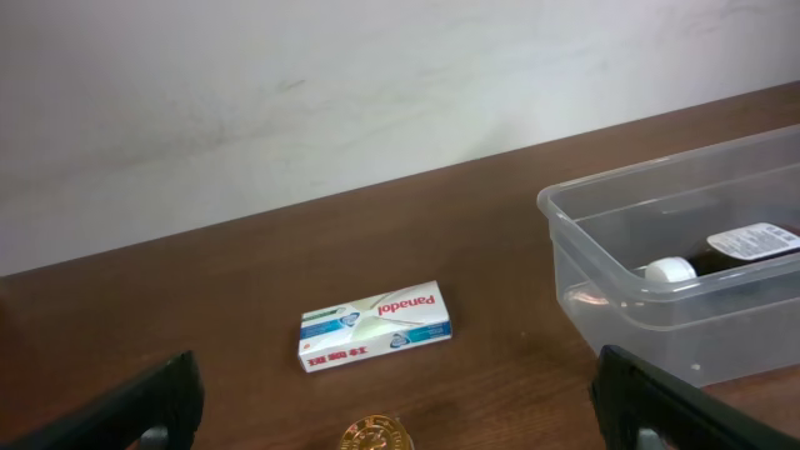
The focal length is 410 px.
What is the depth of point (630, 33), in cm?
58.6
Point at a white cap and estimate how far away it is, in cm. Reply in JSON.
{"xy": [670, 269], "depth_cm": 28.5}
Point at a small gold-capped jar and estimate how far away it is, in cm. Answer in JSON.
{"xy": [379, 429], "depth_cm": 21.6}
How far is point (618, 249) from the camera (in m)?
0.335
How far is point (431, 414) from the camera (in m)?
0.276
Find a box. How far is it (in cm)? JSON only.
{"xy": [390, 323], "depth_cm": 32.6}
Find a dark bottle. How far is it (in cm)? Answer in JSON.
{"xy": [756, 243], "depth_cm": 30.1}
